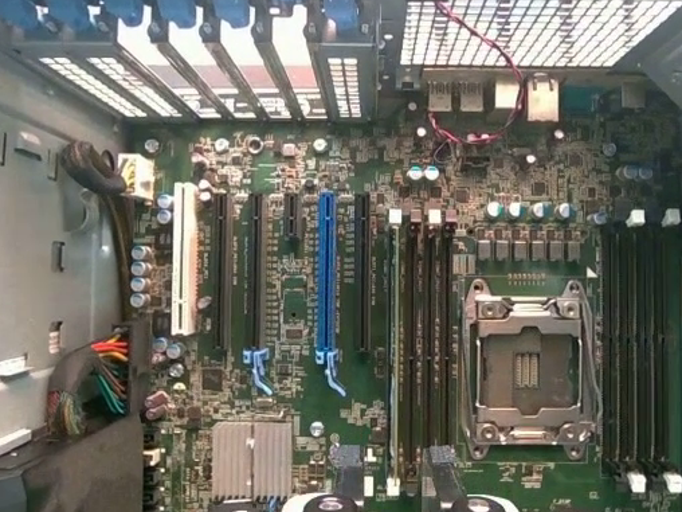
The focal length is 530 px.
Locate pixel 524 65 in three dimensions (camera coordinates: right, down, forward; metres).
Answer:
(0.096, -0.099, 0.270)

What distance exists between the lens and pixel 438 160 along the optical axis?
309 mm

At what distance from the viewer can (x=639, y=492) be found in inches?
11.61

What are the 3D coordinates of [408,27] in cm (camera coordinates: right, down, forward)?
(3.0, -10.2, 23.5)

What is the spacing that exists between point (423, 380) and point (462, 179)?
0.393 ft

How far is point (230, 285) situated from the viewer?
1.020 ft

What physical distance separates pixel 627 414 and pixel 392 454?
138 mm

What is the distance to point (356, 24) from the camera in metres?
0.201

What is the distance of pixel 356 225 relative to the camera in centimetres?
30.4

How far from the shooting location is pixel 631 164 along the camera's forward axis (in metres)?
0.303

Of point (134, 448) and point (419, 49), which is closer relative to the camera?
point (419, 49)

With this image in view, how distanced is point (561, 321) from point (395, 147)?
0.457 ft

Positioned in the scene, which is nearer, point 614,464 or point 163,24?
point 163,24

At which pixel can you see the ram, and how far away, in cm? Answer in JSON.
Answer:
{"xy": [394, 346], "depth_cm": 29.6}

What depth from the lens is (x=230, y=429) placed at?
30.1 centimetres

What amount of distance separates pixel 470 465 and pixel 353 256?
0.456 feet

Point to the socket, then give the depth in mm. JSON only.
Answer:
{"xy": [528, 366], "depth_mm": 300}

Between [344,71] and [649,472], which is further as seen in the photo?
[649,472]

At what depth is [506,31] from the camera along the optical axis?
9.16 inches
